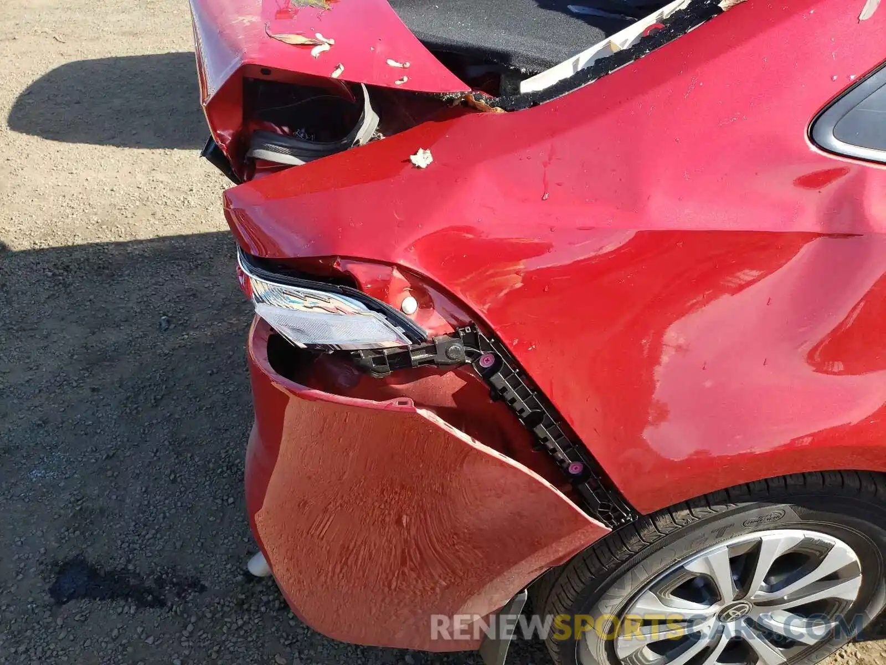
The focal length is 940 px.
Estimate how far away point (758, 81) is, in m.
1.422
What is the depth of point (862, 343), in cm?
147.1
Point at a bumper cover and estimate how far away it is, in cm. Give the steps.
Location: (392, 513)
Opposite edges: (249, 450), (536, 574)
Size in the image = √((536 - 249)² + (574 - 450)²) = 313 px
Real size ≈ 53.5 cm
Distance from the camera = focal length · real size / size in the image = 940 · 53.5 / 313 = 160.7 cm
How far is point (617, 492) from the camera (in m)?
1.527
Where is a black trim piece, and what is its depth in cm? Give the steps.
Location: (521, 405)
Opposite edges: (364, 349), (638, 514)
Size in the image = √((638 - 364)² + (514 - 349)²) = 320 px
Real size ≈ 50.0 cm
Distance from the camera = focal length · real size / size in the image = 940 · 50.0 / 320 = 146.9 cm
